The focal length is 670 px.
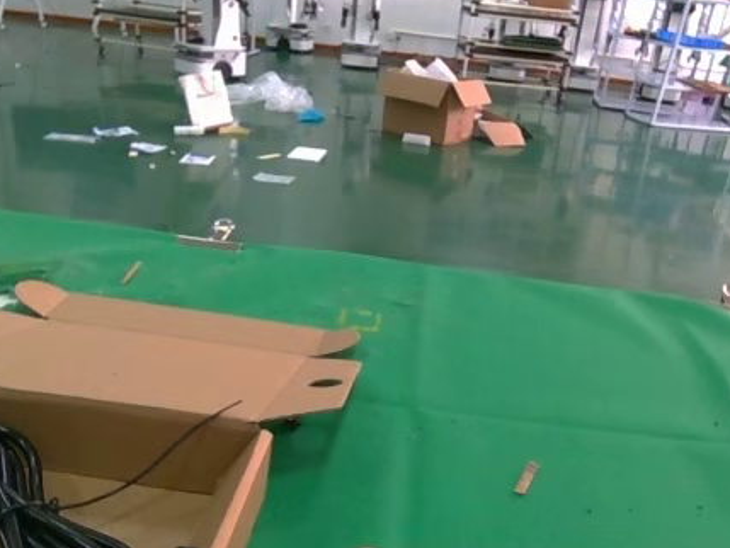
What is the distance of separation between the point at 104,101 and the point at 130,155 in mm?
1252

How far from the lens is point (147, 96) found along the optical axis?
16.121 feet

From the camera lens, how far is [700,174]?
4270mm

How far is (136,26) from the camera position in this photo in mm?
6567

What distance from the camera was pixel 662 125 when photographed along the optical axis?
5384mm

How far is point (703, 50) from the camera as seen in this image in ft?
17.044

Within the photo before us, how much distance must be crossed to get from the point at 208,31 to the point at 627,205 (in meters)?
3.850

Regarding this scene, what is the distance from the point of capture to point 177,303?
2.072ft

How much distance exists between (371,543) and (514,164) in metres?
3.942

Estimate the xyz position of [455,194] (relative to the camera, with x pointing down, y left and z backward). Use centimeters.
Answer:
(-41.5, -47.6, -349.4)

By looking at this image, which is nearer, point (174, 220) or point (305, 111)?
point (174, 220)

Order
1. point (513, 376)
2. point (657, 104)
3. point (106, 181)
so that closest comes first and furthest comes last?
point (513, 376) < point (106, 181) < point (657, 104)

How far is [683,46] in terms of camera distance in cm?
525.0

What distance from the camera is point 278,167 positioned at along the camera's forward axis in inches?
144.01

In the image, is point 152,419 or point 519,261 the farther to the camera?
point 519,261

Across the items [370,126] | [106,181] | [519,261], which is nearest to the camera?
[519,261]

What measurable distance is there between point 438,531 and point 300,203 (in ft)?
9.395

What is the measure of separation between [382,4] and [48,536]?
6.648 metres

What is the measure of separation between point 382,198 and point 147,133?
1.604 m

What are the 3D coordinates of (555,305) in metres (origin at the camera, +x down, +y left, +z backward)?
(0.033, -0.200, -0.688)

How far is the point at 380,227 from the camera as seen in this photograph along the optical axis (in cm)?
301.8

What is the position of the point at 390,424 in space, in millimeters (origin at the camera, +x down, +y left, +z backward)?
(110, -19, -486)

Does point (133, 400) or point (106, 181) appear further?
point (106, 181)
